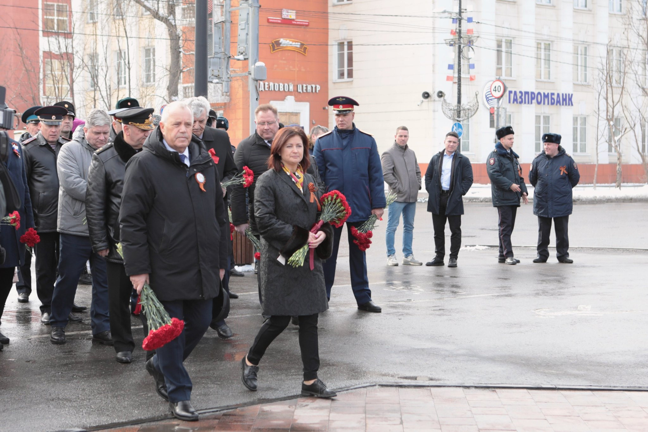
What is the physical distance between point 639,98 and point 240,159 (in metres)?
44.1

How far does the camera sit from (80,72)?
36.8 metres

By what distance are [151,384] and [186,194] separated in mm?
1569

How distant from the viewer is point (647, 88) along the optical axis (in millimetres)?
48312

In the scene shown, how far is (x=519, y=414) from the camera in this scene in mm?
5277

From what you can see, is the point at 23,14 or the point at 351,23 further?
the point at 23,14

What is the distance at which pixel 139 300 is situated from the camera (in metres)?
5.64

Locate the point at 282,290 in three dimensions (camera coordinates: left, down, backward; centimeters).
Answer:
(28, 50, -581)

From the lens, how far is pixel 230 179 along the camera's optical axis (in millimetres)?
8133

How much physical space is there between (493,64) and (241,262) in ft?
101

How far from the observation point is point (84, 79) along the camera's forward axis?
44.1 metres

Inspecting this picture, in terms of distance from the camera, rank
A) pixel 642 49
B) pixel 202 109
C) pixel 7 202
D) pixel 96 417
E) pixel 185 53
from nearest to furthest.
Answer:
pixel 96 417, pixel 7 202, pixel 202 109, pixel 185 53, pixel 642 49

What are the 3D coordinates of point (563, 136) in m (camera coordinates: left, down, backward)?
(-11.97, -3.98, -43.41)

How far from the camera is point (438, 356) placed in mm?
6902

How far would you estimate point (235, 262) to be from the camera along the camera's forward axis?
12.2 metres

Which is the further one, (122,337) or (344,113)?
(344,113)

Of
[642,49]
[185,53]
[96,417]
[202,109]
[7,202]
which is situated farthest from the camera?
[642,49]

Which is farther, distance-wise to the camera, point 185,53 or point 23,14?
point 23,14

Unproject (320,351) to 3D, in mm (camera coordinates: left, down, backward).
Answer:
(27, 1107, -7086)

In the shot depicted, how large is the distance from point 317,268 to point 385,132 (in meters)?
35.5

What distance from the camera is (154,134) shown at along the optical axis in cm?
543

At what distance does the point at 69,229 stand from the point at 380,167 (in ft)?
10.6

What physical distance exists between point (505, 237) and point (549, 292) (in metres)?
3.00
